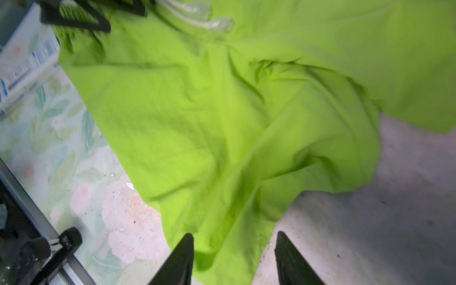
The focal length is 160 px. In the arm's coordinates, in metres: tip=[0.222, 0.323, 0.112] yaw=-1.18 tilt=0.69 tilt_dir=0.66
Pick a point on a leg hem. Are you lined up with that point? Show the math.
Leg hem: at (229, 246)
Going straight down, the gripper lands at: (242, 218)
Gap right in the picture ≈ -0.012 m
Gap up in the picture ≈ -0.022 m
Picture right, in the arm's axes = (cos(yaw), sin(yaw)) = (cos(-1.18), sin(-1.18)) = (0.381, -0.925)
Picture up, in the arm's axes = (-sin(yaw), cos(yaw)) = (0.925, 0.381)
Move = gap right · picture right + gap up · picture up = -0.012 · (0.381, -0.925) + (-0.022) · (0.925, 0.381) = (-0.025, 0.003) m
New position = tip + move = (0.222, 0.323) + (-0.025, 0.003) = (0.197, 0.326) m
Distance to move = √((-0.025)² + 0.003²) = 0.025 m
Lined up (within 0.02 m)? 0.025 ≥ 0.02, so no
